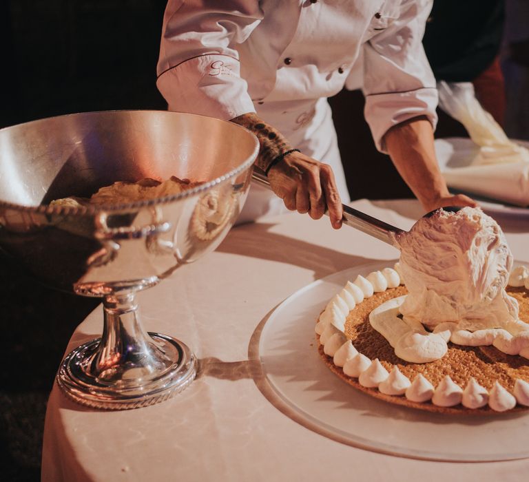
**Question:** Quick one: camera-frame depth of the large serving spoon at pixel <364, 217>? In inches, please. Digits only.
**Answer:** 62.2

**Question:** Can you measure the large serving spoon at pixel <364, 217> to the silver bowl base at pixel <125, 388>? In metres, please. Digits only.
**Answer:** 0.478

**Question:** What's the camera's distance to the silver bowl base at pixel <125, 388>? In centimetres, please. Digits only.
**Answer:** 138.1

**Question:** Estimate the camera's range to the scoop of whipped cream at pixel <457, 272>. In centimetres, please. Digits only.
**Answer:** 149.0

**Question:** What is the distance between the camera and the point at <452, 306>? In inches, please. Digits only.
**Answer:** 58.9

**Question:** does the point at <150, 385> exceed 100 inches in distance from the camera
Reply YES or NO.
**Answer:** NO.

